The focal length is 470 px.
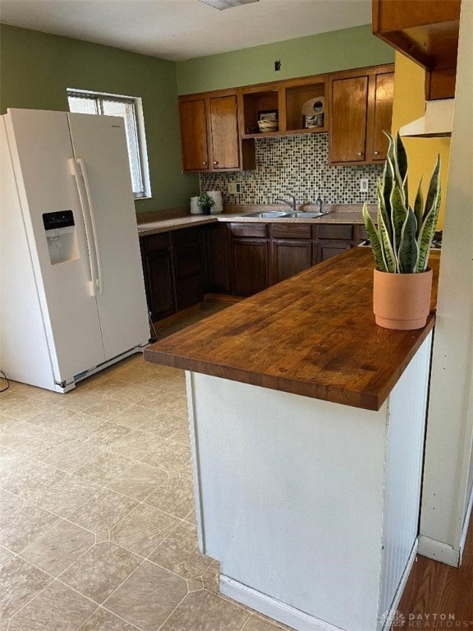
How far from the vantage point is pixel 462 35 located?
3.84 feet

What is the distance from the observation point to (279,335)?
4.26 ft

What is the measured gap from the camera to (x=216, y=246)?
482 centimetres

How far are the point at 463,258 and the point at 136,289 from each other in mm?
2660

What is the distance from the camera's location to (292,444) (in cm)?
125

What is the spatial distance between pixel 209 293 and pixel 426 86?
3172 mm

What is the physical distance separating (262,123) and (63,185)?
236 centimetres

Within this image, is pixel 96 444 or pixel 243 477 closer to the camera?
pixel 243 477

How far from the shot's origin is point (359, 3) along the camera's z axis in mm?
3439

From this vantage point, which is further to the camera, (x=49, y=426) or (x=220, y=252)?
(x=220, y=252)

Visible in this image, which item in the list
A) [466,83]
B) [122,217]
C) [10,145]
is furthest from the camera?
[122,217]

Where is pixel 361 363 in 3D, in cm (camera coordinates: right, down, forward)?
(29, 11, 110)

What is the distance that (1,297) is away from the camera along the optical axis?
319cm

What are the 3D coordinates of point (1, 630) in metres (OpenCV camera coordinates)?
(-0.75, 1.01, 1.51)

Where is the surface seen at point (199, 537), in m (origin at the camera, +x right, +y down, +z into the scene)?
(-0.12, 0.73, 1.55)

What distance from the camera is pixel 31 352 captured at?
3180 millimetres

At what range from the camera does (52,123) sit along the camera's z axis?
2.85m

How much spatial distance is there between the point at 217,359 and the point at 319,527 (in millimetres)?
553

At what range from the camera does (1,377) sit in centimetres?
345

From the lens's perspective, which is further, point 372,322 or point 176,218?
point 176,218

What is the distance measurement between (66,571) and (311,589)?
924 mm

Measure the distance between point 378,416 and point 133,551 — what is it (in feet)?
3.95

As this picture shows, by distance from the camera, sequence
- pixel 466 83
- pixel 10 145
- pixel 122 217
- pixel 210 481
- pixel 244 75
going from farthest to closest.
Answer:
pixel 244 75
pixel 122 217
pixel 10 145
pixel 210 481
pixel 466 83
